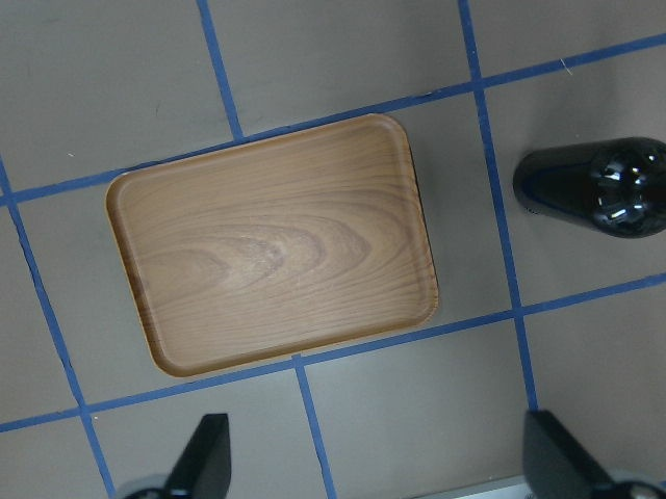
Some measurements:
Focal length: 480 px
9 in wide hole, the tray @ (x=281, y=244) pass or not Answer: no
Looking at this photo, is the tray @ (x=281, y=244) or the bottle @ (x=602, y=186) farther from where the picture was taken? Use a full sentence. Answer: Given the tray @ (x=281, y=244) and the bottle @ (x=602, y=186), the farther one from the lens is the tray.
